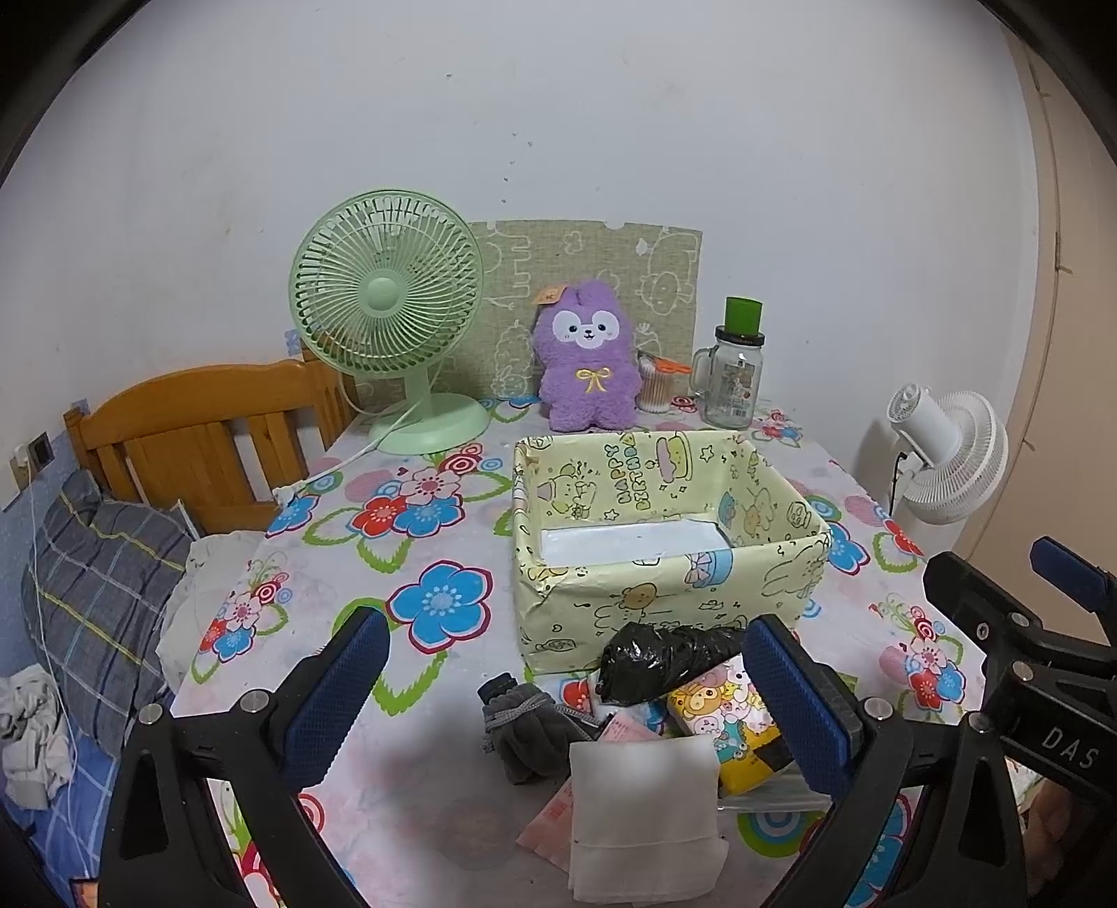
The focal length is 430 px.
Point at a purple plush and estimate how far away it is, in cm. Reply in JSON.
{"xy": [586, 356], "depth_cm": 54.4}
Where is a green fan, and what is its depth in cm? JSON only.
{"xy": [391, 321], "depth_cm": 39.6}
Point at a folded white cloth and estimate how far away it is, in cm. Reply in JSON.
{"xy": [642, 817], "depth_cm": 15.3}
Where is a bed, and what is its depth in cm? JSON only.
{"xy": [216, 452], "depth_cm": 64.4}
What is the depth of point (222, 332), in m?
0.550
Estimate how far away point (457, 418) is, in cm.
56.1
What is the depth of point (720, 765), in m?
0.175
